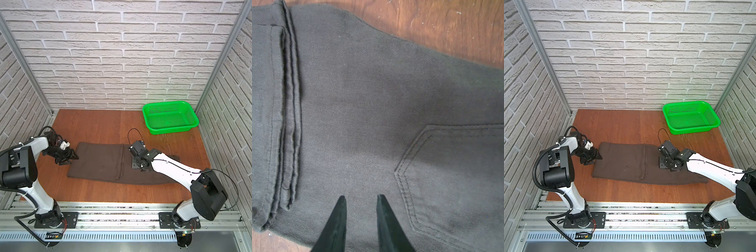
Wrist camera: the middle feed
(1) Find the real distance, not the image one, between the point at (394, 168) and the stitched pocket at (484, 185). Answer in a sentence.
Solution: Measured in 3D, the distance from the point at (394, 168) to the stitched pocket at (484, 185) is 9.1 cm.
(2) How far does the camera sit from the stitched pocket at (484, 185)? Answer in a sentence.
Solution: Relative to the camera, the stitched pocket at (484, 185) sits at a depth of 15.9 cm.
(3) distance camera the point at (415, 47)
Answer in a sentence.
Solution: The camera sees the point at (415, 47) at a depth of 15.7 cm.
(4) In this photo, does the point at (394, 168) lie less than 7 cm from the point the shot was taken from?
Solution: No.
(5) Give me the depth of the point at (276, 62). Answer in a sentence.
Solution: The point at (276, 62) lies at roughly 15.1 cm from the camera.
